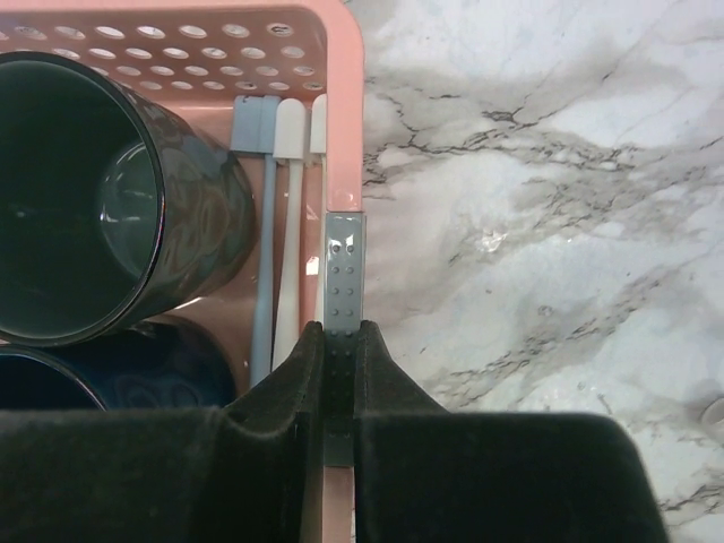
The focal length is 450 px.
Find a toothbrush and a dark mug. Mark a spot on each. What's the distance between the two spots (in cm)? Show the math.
Toothbrush: at (292, 118), depth: about 19.6 cm
Dark mug: at (127, 208), depth: about 20.0 cm
Difference in the image plane: about 8.6 cm
Depth difference = 20.0 - 19.6 = 0.4 cm
Distance = sqrt(difference in the image plane^2 + depth difference^2) = sqrt(8.6^2 + 0.4^2) = 8.6 cm
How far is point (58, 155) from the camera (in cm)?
17.2
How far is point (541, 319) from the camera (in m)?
0.208
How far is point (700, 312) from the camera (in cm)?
20.0
